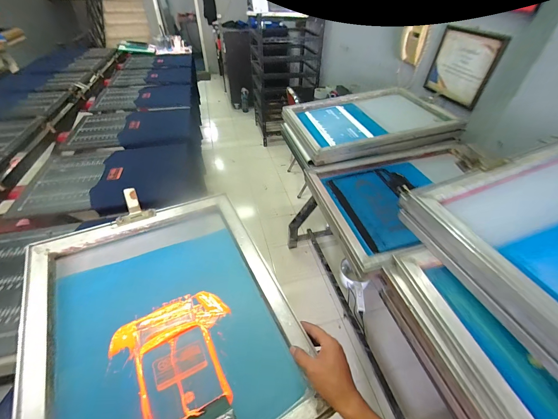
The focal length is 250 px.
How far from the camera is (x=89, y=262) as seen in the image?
20.82 inches

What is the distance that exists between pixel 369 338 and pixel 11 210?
165.9 centimetres

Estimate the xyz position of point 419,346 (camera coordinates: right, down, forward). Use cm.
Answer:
(29.4, 28.6, 52.6)

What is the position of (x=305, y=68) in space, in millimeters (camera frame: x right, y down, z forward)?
(272, -1413, 2525)

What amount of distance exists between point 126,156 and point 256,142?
170.7cm

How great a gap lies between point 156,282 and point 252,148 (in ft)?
7.540

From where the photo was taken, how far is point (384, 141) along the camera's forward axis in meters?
0.961

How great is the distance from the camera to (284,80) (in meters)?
2.638

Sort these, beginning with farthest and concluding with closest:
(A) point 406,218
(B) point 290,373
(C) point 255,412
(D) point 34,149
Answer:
1. (D) point 34,149
2. (A) point 406,218
3. (B) point 290,373
4. (C) point 255,412

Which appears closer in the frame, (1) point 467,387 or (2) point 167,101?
(1) point 467,387

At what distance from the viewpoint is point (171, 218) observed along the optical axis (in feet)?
1.987

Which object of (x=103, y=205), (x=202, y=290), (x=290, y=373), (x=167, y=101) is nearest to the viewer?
(x=290, y=373)

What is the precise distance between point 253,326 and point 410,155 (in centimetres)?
88.3

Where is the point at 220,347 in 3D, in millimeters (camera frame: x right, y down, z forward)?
(-105, 248, 454)

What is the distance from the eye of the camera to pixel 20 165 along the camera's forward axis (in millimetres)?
1020

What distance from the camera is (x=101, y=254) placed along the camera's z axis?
54.3 centimetres

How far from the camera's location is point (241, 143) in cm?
274.5

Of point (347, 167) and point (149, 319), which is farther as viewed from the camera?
point (347, 167)

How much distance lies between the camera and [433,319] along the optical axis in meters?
0.458

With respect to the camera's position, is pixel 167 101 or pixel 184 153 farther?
pixel 167 101

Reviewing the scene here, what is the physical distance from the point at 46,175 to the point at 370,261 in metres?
1.246

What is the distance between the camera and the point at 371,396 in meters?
1.124

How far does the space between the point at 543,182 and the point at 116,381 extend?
94.1 centimetres
